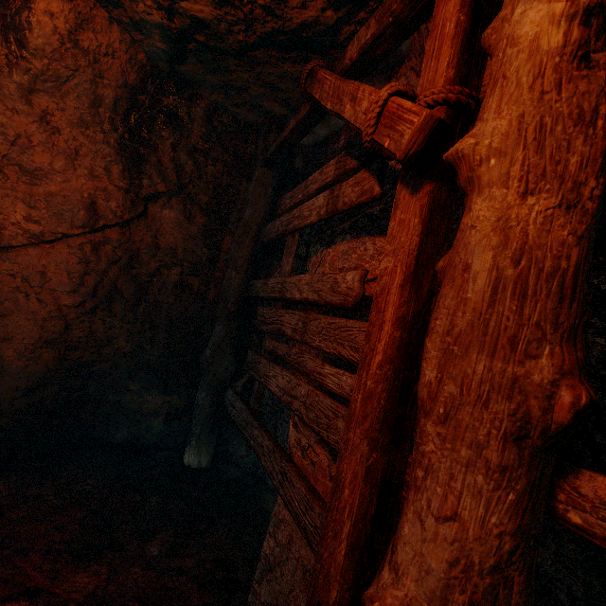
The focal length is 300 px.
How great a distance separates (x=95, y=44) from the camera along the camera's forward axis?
301 centimetres

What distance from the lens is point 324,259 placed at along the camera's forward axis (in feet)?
9.16

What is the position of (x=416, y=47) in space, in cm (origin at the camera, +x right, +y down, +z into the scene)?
(97, -219, 260)

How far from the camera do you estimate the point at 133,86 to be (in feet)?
11.4

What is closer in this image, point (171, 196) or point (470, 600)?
point (470, 600)

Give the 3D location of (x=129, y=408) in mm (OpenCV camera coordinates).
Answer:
(-2178, 1324, 3799)

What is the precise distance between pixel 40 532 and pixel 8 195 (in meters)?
3.04

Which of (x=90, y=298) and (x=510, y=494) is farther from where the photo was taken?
(x=90, y=298)

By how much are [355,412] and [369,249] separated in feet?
4.42

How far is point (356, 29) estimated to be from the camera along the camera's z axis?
2.58 meters

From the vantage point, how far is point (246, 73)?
11.0 feet

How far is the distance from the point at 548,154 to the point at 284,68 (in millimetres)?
3270

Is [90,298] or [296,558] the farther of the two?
[90,298]

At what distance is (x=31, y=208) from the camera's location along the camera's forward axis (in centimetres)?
310

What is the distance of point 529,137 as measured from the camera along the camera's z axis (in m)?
0.80

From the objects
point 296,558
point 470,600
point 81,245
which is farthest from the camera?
point 81,245

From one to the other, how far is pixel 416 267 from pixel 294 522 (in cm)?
177

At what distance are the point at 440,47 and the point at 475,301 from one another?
1184mm

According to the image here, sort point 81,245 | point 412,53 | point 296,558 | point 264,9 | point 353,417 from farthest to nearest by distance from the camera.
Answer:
point 81,245
point 412,53
point 264,9
point 296,558
point 353,417

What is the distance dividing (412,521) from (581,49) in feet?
4.28

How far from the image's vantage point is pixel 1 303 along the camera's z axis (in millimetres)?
3037

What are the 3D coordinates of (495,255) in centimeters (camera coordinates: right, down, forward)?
(50, -12, 79)

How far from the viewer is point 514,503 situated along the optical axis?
739 millimetres
